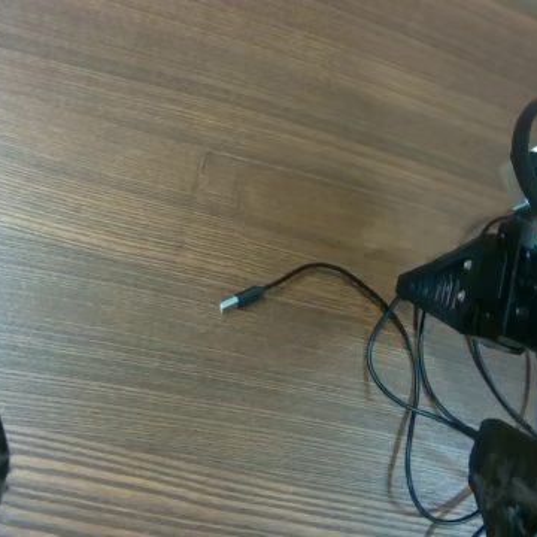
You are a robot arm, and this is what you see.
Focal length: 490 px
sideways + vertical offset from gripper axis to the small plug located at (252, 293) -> 0.2 in to the right and 3.9 in down
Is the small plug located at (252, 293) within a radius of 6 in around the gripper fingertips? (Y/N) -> N
